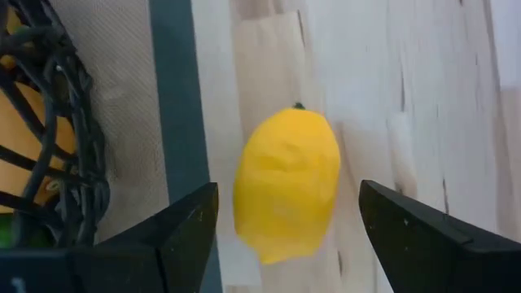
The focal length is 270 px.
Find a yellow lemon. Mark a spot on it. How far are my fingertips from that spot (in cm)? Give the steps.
Where the fingertips would meet: pixel (288, 193), depth: about 10.9 cm
Yellow lemon: pixel (286, 183), depth: about 10.3 cm
Forward = object depth - fingertip depth = 10.3 - 10.9 = -0.6 cm
Right of the fingertips: about -0.1 cm
Down from the fingertips: about -0.5 cm
Straight-line distance = sqrt(forward^2 + right^2 + down^2) = sqrt((-0.6)^2 + (-0.1)^2 + (-0.5)^2) = 0.8 cm
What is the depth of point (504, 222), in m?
0.131
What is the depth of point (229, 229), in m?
0.150
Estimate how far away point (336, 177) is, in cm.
10.9
